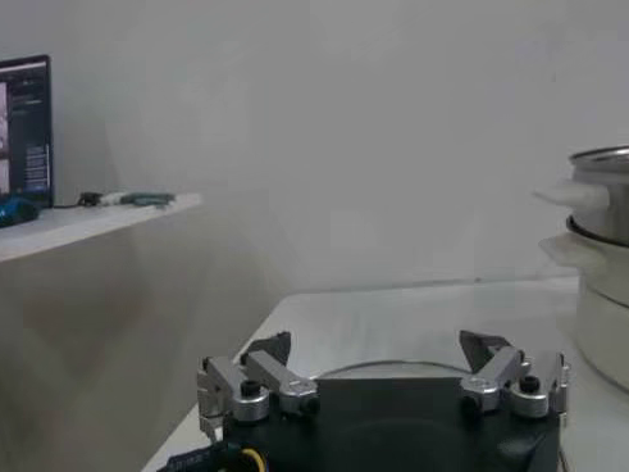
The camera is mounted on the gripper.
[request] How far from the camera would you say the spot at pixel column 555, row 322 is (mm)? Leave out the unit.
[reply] 525
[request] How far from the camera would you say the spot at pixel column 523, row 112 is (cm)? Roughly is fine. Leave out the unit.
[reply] 65
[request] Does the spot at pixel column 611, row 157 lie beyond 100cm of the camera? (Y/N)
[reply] N
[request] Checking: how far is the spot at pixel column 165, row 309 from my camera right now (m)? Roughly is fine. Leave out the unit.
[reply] 0.88
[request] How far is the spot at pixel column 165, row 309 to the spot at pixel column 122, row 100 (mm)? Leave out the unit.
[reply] 405
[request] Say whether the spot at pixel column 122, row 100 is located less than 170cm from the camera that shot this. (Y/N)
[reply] Y
